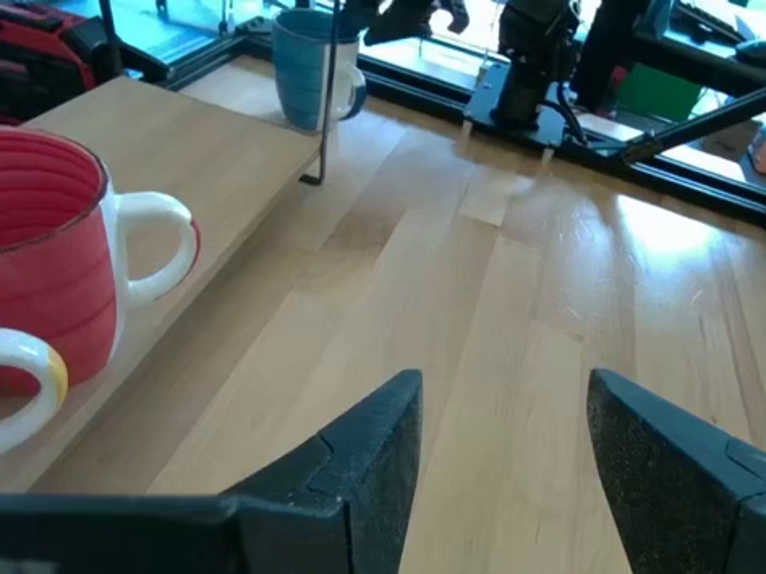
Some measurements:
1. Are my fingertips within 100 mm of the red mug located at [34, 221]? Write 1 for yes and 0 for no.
0
